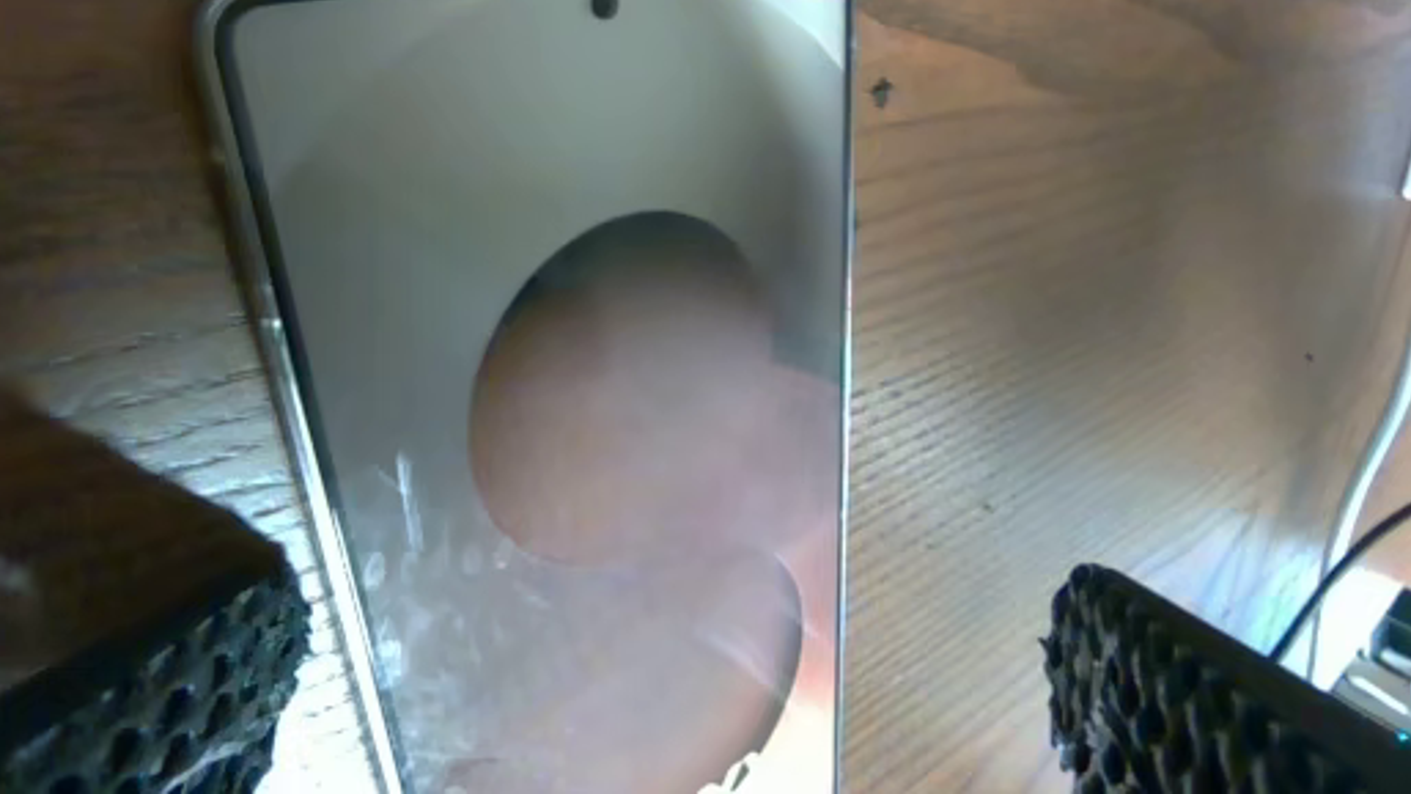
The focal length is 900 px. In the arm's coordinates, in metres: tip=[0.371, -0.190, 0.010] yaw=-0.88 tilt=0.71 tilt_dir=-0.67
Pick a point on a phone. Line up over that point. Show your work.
Phone: at (533, 152)
Where the gripper would land: (558, 533)
Offset right in the picture ~ -0.002 m
Offset up in the picture ~ 0.047 m
Picture right, in the arm's axes = (cos(yaw), sin(yaw)) = (cos(-0.88), sin(-0.88)) = (0.637, -0.771)
Picture up, in the arm's axes = (-sin(yaw), cos(yaw)) = (0.771, 0.637)
Move = offset right * picture right + offset up * picture up = -0.002 * (0.637, -0.771) + 0.047 * (0.771, 0.637) = (0.035, 0.031) m
Target = tip + move = (0.371, -0.190) + (0.035, 0.031) = (0.406, -0.159) m
Distance to move = sqrt(0.035**2 + 0.031**2) = 0.047 m
Lined up before the move (within 0.02 m)? 0.047 >= 0.02, so no
